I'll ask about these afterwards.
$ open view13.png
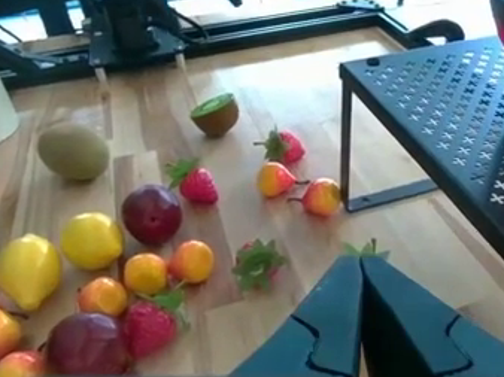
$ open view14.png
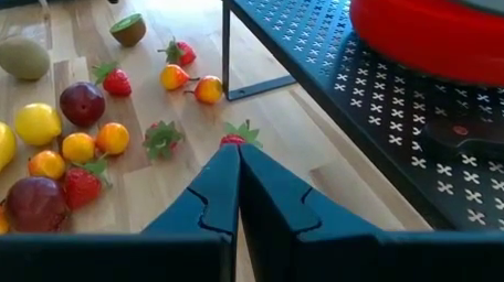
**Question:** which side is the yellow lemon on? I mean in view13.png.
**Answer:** Left

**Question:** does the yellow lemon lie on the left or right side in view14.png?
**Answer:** Left

